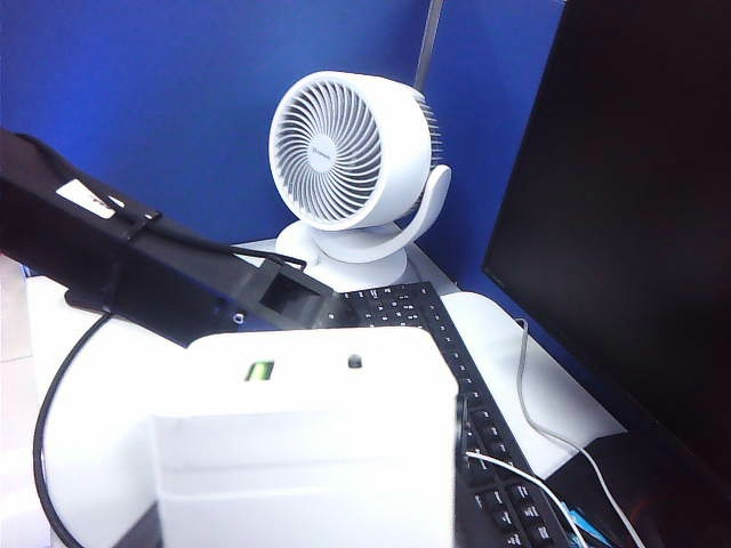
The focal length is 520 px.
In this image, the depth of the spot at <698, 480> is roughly 0.549 m.
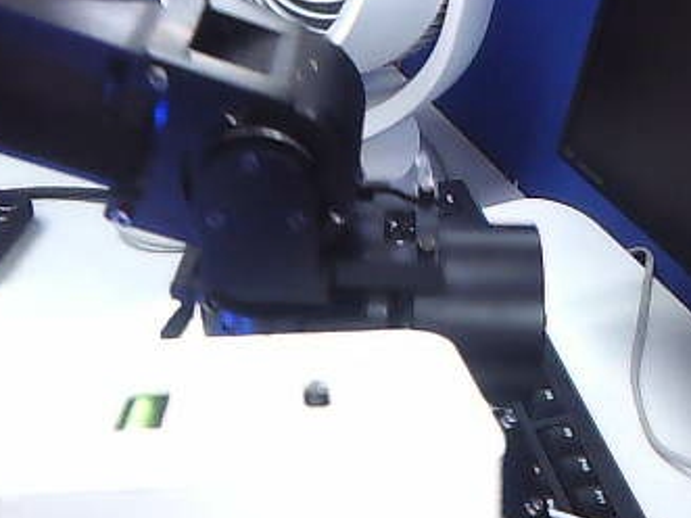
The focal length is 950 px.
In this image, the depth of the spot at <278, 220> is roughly 0.265 m.
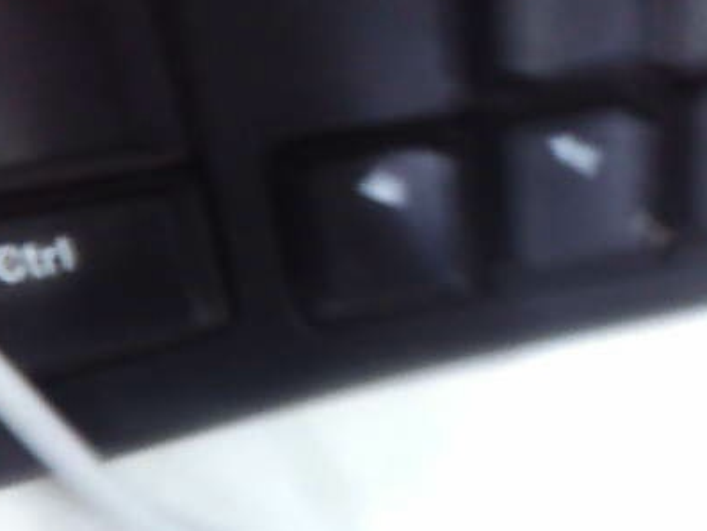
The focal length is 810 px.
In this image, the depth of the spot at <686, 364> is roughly 0.108 m.
